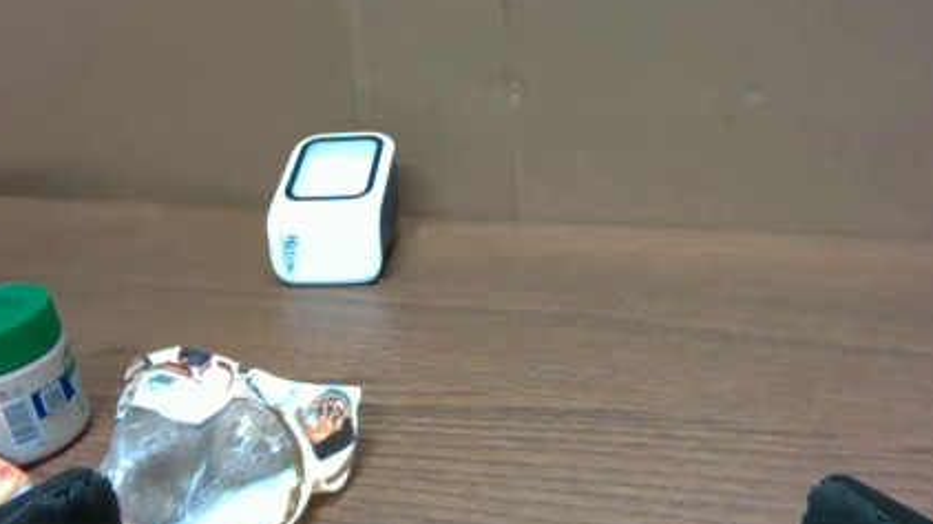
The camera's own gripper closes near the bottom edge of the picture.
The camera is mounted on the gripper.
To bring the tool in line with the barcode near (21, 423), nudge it left.
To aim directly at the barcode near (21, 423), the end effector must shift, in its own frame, down.
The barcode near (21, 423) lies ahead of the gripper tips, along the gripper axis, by 0.232 m.
